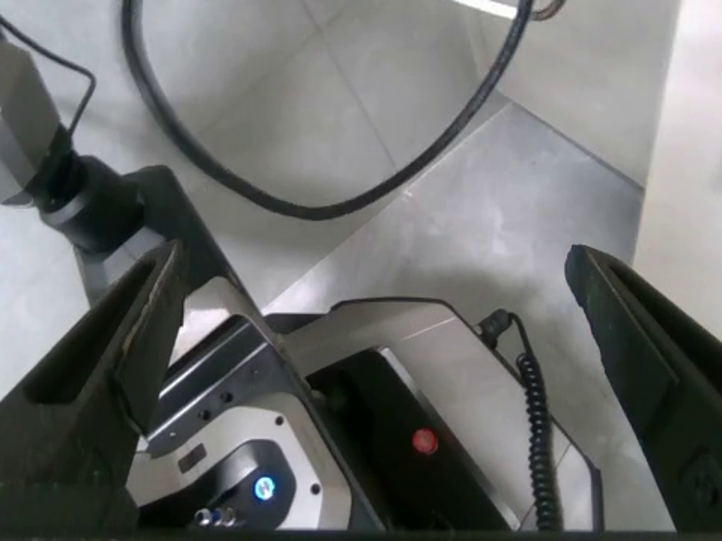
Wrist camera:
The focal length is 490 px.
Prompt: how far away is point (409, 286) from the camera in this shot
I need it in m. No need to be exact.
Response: 0.91

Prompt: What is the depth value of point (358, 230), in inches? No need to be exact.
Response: 40

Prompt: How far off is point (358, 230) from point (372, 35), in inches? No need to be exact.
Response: 15

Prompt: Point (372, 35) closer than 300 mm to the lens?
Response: Nope

